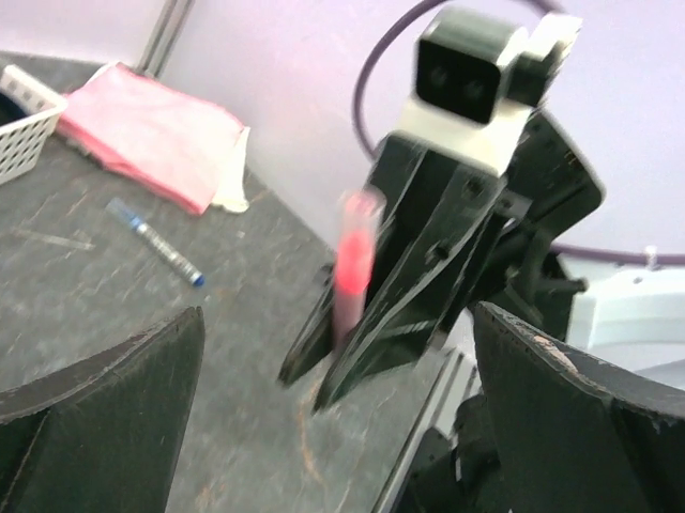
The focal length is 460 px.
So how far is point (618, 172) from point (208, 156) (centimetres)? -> 54.4 cm.
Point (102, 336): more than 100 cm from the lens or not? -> No.
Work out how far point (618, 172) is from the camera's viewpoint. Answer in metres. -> 0.590 m.
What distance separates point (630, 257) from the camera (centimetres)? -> 32.7 cm.
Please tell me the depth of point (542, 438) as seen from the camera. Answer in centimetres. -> 9.8 cm.
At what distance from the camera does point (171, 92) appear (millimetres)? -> 699 mm.
